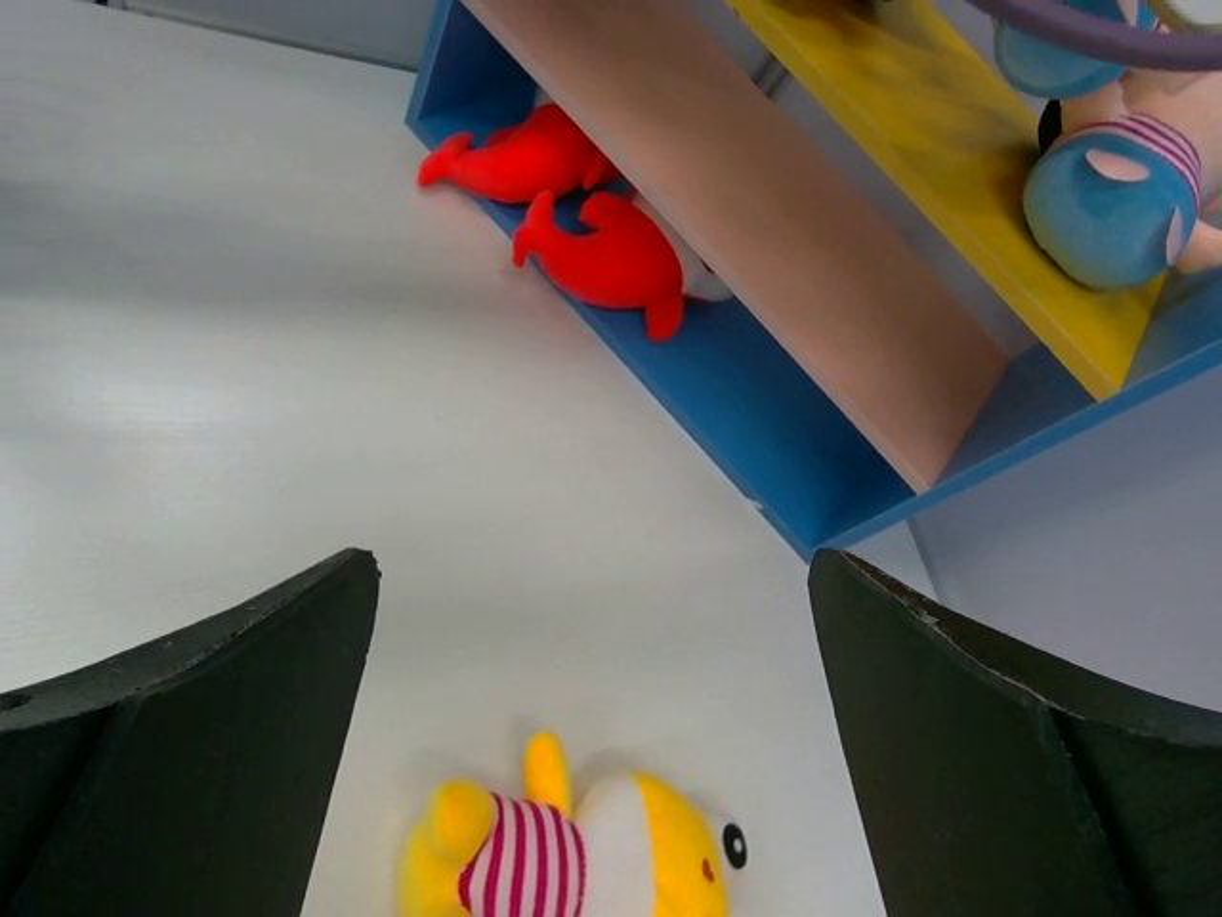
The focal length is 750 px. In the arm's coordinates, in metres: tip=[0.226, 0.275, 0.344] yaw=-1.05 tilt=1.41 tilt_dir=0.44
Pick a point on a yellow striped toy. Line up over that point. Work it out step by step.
Yellow striped toy: at (573, 851)
Spot straight below the gripper: (323, 768)
Offset right in the picture ~ 0.120 m
Offset up in the picture ~ -0.040 m
Picture right, in the arm's axes = (cos(yaw), sin(yaw)) = (cos(-1.05), sin(-1.05)) = (0.498, -0.867)
Picture up, in the arm's axes = (-sin(yaw), cos(yaw)) = (0.867, 0.498)
Move = offset right * picture right + offset up * picture up = 0.120 * (0.498, -0.867) + (-0.040) * (0.867, 0.498) = (0.025, -0.124) m
New position = tip + move = (0.226, 0.275) + (0.025, -0.124) = (0.251, 0.151) m
Length of the move = sqrt(0.025**2 + (-0.124)**2) = 0.126 m
Lined up before moving (within 0.02 m)? 0.126 >= 0.02, so no
